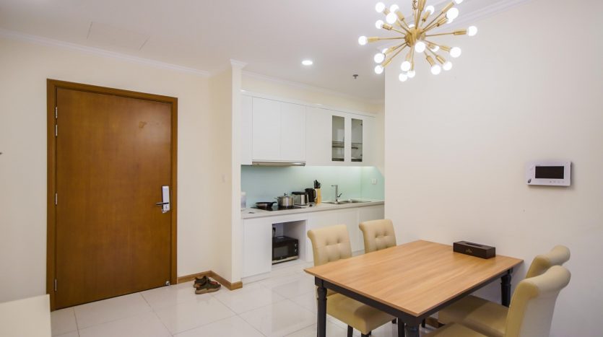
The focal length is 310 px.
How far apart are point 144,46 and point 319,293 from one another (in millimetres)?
2950

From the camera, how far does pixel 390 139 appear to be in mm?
3188

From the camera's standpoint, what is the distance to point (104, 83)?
11.1ft

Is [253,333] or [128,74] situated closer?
[253,333]

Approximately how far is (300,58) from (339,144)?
6.17 ft

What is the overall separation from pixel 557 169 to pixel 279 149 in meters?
3.02

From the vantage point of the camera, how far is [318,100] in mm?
4879

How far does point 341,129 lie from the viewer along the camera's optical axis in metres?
5.13

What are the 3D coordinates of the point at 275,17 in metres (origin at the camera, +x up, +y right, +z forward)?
(1.27, -0.22, 2.63)

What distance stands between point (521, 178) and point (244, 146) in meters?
2.92

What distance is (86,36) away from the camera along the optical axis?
2.97 metres

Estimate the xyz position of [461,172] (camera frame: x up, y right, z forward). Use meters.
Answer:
(-0.03, 1.36, 2.66)

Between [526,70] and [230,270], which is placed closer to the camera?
[526,70]

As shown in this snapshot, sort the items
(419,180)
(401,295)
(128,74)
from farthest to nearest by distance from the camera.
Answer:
(128,74)
(419,180)
(401,295)

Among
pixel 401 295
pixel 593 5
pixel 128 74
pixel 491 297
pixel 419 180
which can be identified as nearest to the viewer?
pixel 401 295

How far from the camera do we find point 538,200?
2229mm

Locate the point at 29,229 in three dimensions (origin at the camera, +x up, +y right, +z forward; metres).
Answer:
(-0.58, -2.59, 2.98)

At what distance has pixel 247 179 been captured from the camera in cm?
456

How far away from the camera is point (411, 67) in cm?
188

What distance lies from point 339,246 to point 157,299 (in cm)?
222

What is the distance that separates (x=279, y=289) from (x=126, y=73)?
3.04 m

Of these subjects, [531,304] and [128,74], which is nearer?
[531,304]

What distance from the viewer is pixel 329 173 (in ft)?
18.1
